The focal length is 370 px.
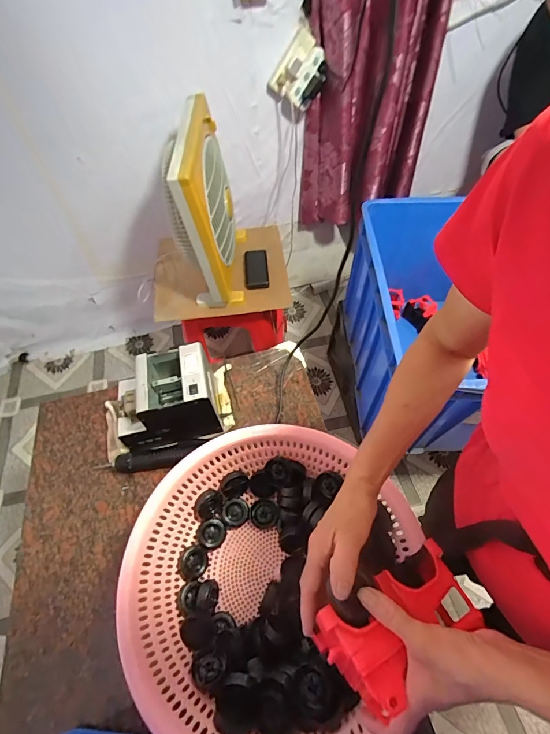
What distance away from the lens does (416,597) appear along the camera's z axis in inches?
13.93

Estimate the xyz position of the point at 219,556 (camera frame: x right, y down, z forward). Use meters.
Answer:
(-0.091, 0.311, 0.600)

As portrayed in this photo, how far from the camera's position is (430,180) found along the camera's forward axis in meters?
1.584

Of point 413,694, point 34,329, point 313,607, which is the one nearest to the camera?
point 413,694

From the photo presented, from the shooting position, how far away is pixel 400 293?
1.255 meters

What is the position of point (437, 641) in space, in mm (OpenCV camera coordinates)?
(136, 230, 307)

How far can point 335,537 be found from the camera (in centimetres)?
36.2

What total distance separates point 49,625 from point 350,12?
1.578m

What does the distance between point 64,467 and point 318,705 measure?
58.2 centimetres

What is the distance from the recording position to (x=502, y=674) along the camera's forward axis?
0.916 ft

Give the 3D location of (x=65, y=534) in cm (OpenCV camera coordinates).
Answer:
(-37.1, 29.6, 64.8)

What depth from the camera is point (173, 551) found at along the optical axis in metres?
0.565

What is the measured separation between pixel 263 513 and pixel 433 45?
1.471 m

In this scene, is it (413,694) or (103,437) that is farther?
(103,437)

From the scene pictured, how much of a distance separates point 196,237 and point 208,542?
71.4 cm

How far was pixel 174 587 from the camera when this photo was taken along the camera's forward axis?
0.551m

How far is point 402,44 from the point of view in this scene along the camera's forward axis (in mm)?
1111

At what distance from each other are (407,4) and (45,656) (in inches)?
68.49

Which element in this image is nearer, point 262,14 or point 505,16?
point 262,14

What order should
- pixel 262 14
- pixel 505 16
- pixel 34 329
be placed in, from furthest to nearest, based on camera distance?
1. pixel 34 329
2. pixel 505 16
3. pixel 262 14

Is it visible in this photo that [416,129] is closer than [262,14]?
No

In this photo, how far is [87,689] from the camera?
1.729 ft

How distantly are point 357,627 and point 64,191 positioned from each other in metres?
1.334
